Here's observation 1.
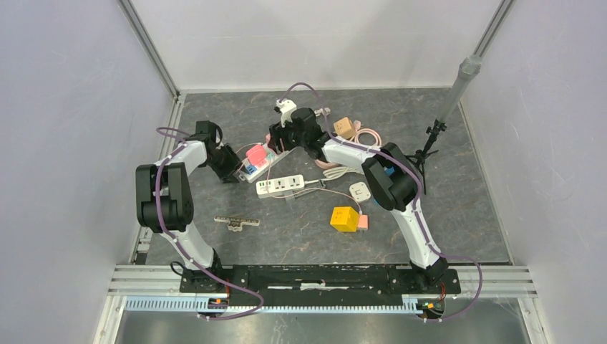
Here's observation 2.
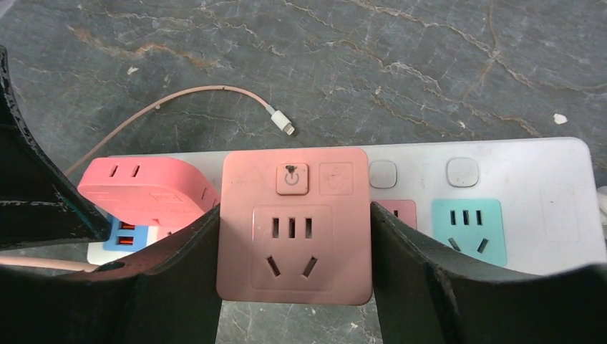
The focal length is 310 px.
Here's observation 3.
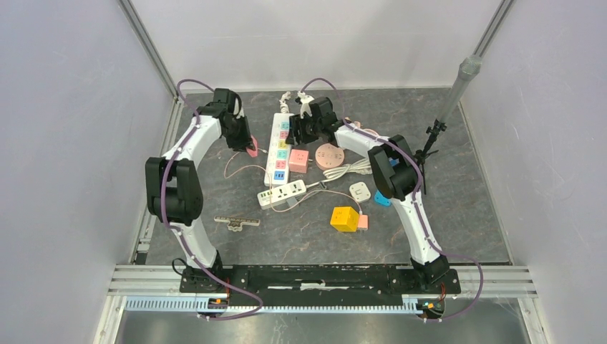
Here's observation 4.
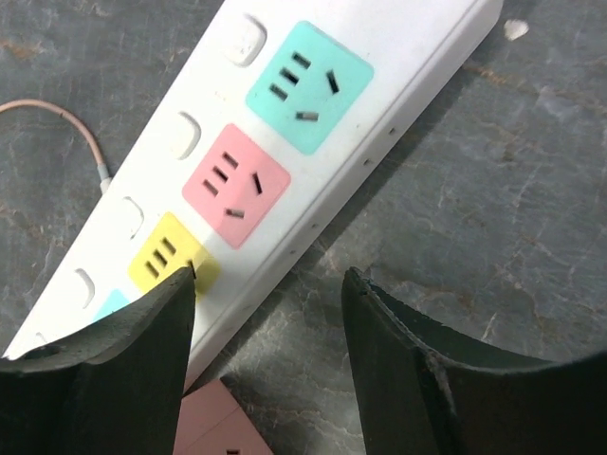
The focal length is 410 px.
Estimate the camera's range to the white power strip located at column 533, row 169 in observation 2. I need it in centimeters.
16.0 centimeters
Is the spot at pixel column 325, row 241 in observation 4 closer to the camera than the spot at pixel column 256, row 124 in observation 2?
yes
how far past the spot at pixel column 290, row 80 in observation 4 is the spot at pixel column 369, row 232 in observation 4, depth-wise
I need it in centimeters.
2.2 centimeters
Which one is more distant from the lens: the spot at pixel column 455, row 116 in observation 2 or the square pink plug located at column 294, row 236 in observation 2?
the spot at pixel column 455, row 116 in observation 2
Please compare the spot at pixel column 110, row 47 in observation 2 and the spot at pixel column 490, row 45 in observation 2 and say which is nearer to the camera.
the spot at pixel column 490, row 45 in observation 2
